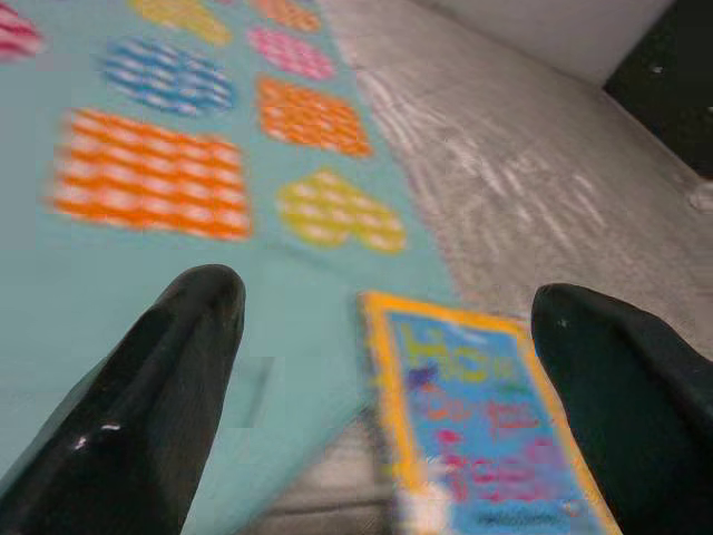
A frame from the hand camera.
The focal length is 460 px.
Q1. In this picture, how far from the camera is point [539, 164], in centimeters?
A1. roughly 79.5 cm

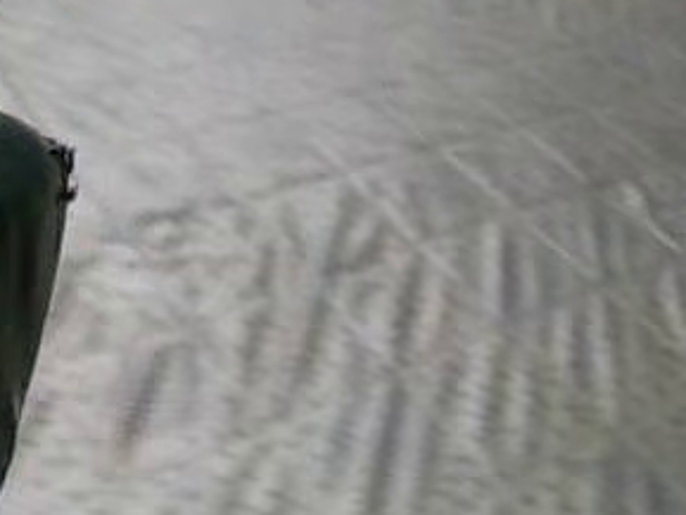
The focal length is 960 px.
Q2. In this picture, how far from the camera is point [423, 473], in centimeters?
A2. roughly 58.3 cm

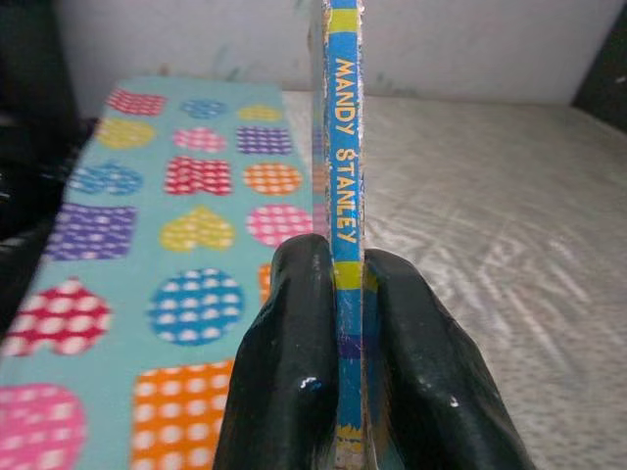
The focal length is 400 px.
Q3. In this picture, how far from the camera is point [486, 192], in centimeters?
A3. roughly 94.5 cm

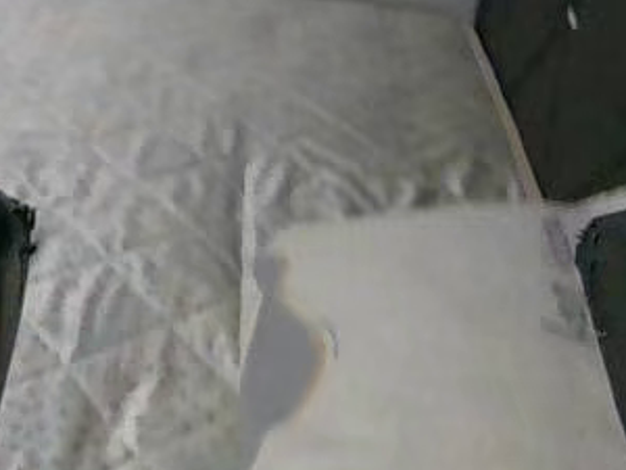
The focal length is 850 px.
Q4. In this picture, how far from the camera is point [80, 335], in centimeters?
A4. roughly 67.1 cm

